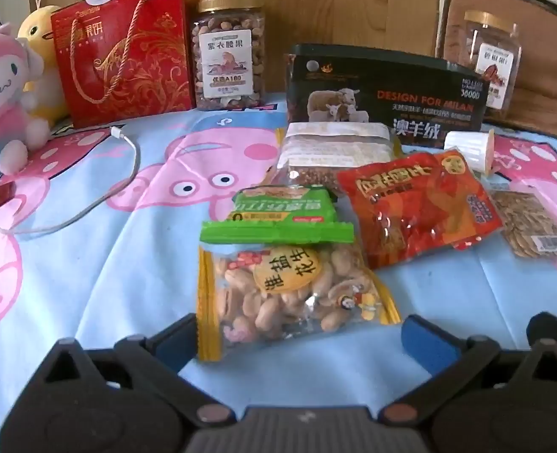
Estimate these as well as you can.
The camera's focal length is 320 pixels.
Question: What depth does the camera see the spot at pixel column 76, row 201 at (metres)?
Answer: 0.227 m

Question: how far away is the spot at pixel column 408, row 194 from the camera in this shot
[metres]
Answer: 0.170 m

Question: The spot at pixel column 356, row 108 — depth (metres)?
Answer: 0.268 m

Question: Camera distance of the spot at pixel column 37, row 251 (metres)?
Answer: 0.183 m

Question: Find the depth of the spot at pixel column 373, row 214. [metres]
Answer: 0.172 m

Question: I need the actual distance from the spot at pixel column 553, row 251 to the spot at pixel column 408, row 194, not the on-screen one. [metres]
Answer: 0.116 m

